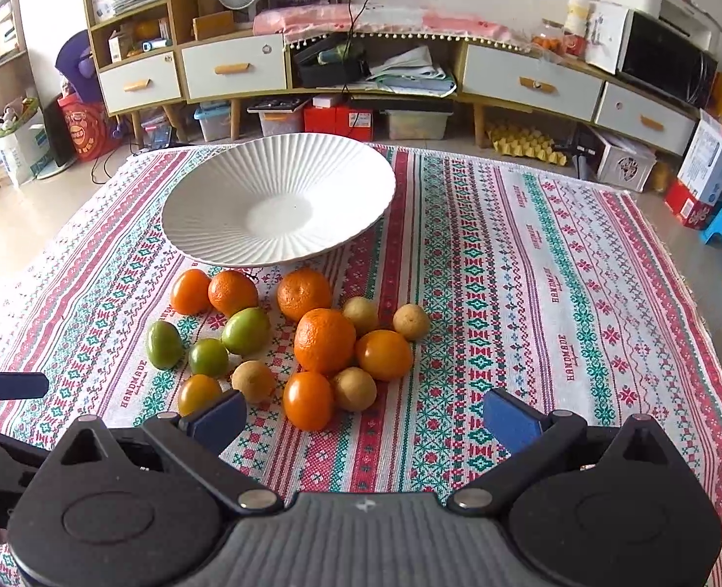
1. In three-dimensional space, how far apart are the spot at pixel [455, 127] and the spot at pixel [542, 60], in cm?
~43.0 cm
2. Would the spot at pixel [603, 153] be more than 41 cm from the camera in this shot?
Yes
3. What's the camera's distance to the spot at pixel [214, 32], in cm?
~88.0 cm
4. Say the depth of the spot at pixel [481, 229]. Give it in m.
~0.324 m
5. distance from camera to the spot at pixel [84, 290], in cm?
~28.2 cm
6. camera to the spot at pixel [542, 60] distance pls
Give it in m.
~0.838 m
